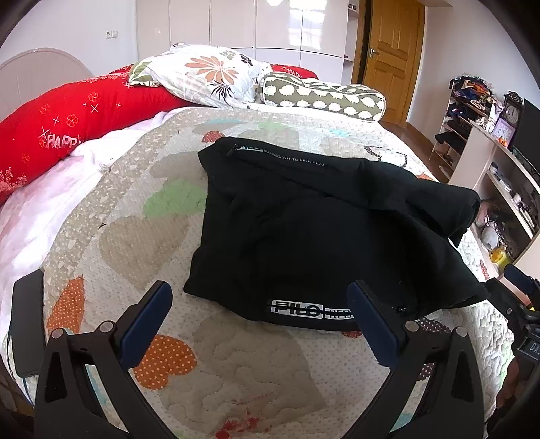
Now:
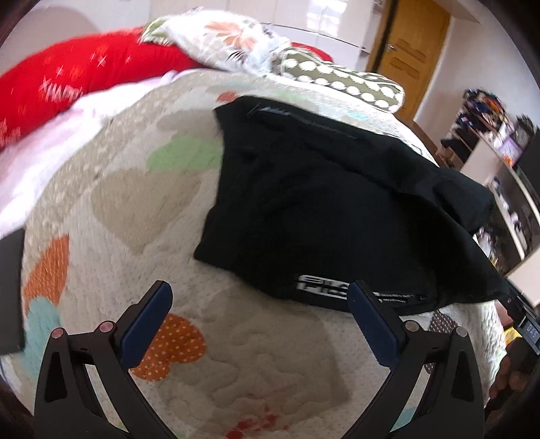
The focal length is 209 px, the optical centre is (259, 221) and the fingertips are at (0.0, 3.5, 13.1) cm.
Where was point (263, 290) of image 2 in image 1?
[242, 315]
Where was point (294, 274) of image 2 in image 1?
[268, 299]
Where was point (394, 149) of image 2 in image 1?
[362, 169]
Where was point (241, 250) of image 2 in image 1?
[220, 283]
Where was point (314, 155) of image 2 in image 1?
[292, 185]
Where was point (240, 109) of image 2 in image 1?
[221, 150]
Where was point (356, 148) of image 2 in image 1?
[327, 175]
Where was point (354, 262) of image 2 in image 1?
[327, 281]
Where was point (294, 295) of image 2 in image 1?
[267, 318]
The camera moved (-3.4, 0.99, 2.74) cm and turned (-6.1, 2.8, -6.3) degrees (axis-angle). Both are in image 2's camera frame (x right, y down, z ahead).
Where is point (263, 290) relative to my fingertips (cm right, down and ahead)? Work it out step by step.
Same point in image 1: (242, 315)
Lens distortion: too large to triangulate
Depth: about 14.0 cm
Right of the camera: about 0.3 cm
Down from the camera: about 4.8 cm
From the fingertips = (right, down, depth) - fingertips = (0.3, 4.8, 14.0) - (0.0, 3.5, 13.1) = (0.3, 1.3, 0.9) cm
Would closing now pinch that exact spot? maybe
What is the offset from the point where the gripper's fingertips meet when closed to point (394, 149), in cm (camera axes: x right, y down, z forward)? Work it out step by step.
Same point in image 1: (362, 169)
Lens distortion: too large to triangulate
Depth: about 17.7 cm
Right of the camera: about 14.2 cm
Down from the camera: about -7.6 cm
From the fingertips = (right, down, depth) - fingertips = (14.2, -7.6, 17.7) - (0.0, 3.5, 13.1) = (14.2, -11.1, 4.6) cm
Would closing now pinch that exact spot? no
